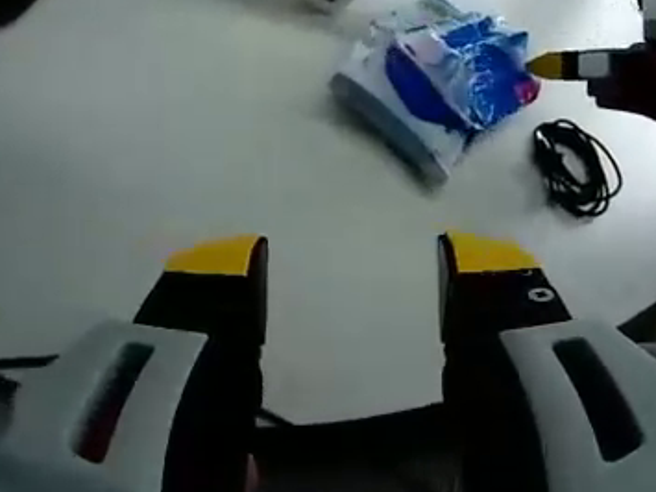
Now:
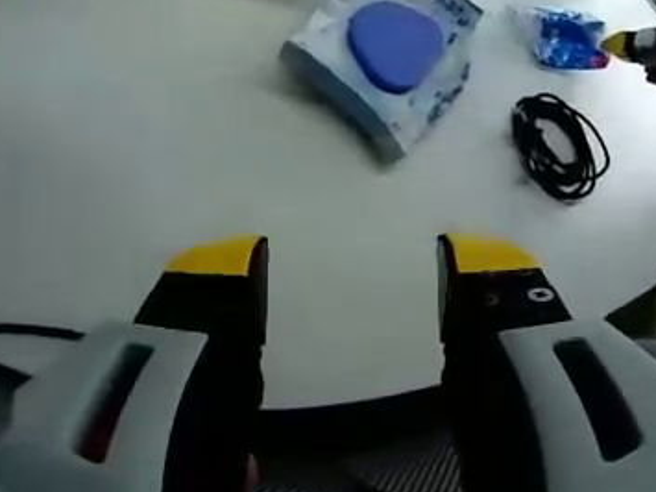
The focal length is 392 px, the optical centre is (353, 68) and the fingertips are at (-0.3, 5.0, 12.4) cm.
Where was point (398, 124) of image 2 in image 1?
[439, 151]
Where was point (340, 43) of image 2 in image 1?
[381, 73]
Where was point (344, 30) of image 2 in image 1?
[383, 60]
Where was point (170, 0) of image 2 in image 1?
[208, 25]
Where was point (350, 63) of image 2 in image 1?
[391, 93]
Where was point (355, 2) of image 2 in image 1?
[392, 33]
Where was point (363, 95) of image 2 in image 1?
[408, 124]
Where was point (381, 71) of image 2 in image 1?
[419, 100]
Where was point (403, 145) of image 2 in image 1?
[446, 171]
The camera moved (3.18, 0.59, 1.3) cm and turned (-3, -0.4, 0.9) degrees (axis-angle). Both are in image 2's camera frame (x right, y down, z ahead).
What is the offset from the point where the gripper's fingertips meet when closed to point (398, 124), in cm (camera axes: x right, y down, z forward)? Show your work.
In image 1: (439, 151)
Lens distortion: small
Corrected for the turn = (439, 151) rotated by (3, 0.4, -0.9) degrees = (442, 129)
Parallax in x = 442 - 398 = 44 px
Pixels from centre = 442 - 353 = 89 px
Depth = (focal length * move right - pixels from centre * move ahead) / parallax = (392 * 3.18 - 89 * 1.3) / 44 = (1246.56 - 115.7) / 44 = 1130.86 / 44 = 25.7 cm
Right of the camera = (x - centre x) * depth / focal length = (398 - 353) * 25.7 / 392 = 3.0 cm
Down from the camera = (y - centre y) * depth / focal length = (124 - 68) * 25.7 / 392 = 3.7 cm
From the fingertips = (right, down, depth) - fingertips = (3.0, 3.7, 25.7) - (-0.3, 5.0, 12.4) = (3.3, -1.3, 13.3) cm
Would closing now pinch that exact spot? no
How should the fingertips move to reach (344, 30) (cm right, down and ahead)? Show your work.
In image 1: (383, 60)
Lens distortion: small
Corrected for the turn = (383, 60) rotated by (3, 0.4, -0.9) degrees = (386, 39)
Parallax in x = 386 - 344 = 42 px
Pixels from centre = 386 - 353 = 33 px
Depth = (focal length * move right - pixels from centre * move ahead) / parallax = (392 * 3.18 - 33 * 1.3) / 42 = (1246.56 - 42.9) / 42 = 1203.66 / 42 = 28.7 cm
Right of the camera = (x - centre x) * depth / focal length = (344 - 353) * 28.7 / 392 = -0.7 cm
Down from the camera = (y - centre y) * depth / focal length = (30 - 68) * 28.7 / 392 = -2.8 cm
From the fingertips = (right, down, depth) - fingertips = (-0.7, -2.8, 28.7) - (-0.3, 5.0, 12.4) = (-0.4, -7.8, 16.3) cm
Would closing now pinch that exact spot? no
